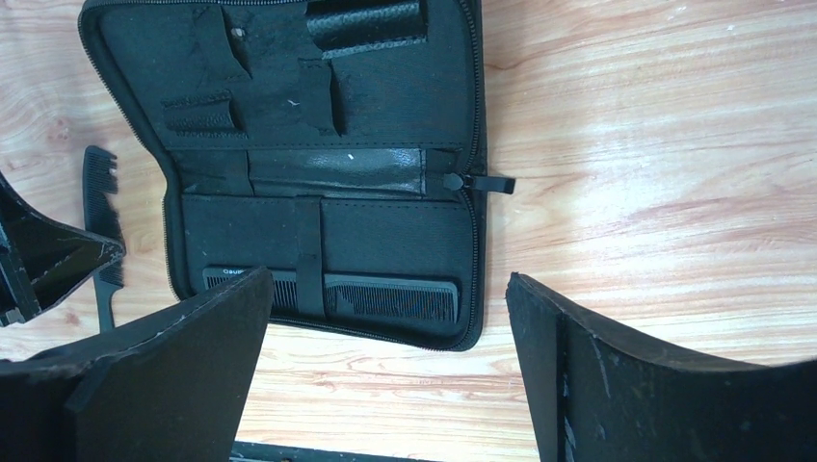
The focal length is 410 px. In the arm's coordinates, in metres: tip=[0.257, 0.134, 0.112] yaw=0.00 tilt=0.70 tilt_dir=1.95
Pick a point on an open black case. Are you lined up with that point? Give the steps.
Open black case: at (385, 231)
Going straight down, the gripper lands at: (443, 224)
Gap right in the picture ~ -0.034 m
Gap up in the picture ~ -0.006 m
Picture right, in the arm's axes = (cos(yaw), sin(yaw)) = (cos(0.00), sin(0.00)) = (1.000, 0.000)
Picture up, in the arm's axes = (-sin(yaw), cos(yaw)) = (0.000, 1.000)
Move = gap right * picture right + gap up * picture up = -0.034 * (1.000, 0.000) + (-0.006) * (0.000, 1.000) = (-0.034, -0.006) m
New position = tip + move = (0.257, 0.134) + (-0.034, -0.006) = (0.223, 0.128) m
Distance to move = sqrt((-0.034)**2 + (-0.006)**2) = 0.035 m
Lined up (within 0.02 m)? 0.035 >= 0.02, so no
